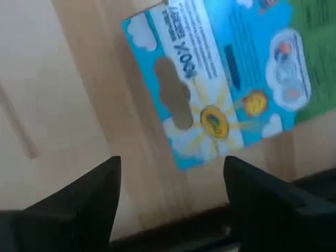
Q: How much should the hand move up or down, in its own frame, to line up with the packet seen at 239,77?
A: 41mm up
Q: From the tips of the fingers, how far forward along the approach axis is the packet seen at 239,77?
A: 7mm
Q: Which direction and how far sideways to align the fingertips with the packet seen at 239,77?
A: 30mm right
